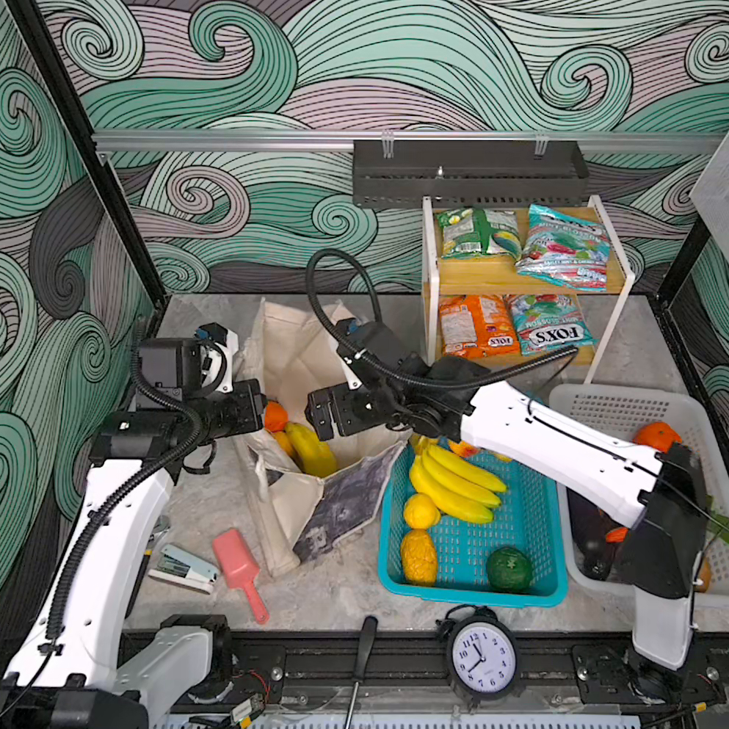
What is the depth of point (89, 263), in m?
1.003
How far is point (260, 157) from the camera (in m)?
1.024
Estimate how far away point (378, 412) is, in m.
0.641
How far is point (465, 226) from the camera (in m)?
0.815
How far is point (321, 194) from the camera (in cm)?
108.3
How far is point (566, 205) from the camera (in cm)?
92.2
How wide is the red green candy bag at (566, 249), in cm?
11.6
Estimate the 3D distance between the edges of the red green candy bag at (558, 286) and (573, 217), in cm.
13.4
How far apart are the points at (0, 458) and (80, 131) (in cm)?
56.1
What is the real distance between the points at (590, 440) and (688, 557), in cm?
13.7
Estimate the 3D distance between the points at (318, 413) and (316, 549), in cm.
30.0
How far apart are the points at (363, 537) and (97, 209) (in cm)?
79.3
